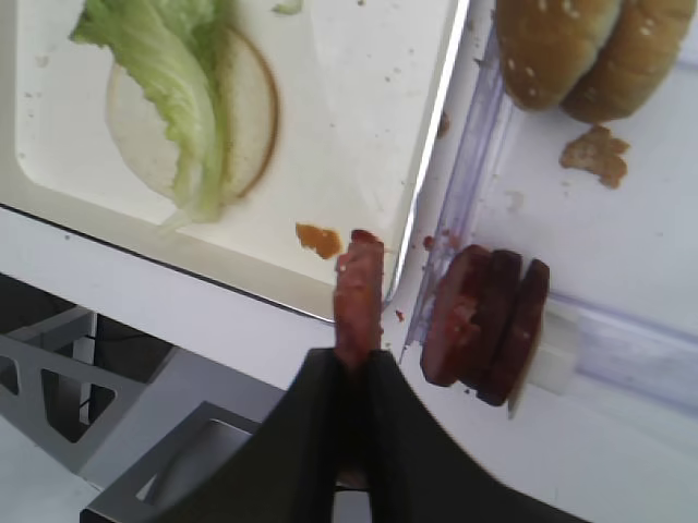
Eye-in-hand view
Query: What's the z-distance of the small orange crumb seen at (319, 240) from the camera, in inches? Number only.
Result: 10.6
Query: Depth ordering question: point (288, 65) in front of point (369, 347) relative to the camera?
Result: no
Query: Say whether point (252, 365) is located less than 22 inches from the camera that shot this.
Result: yes
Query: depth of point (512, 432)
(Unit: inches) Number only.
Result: 10.3
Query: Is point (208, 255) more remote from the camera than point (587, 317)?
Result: yes
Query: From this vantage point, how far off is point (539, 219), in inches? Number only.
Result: 9.3
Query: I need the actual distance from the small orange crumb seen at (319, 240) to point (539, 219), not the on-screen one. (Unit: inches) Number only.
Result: 4.1
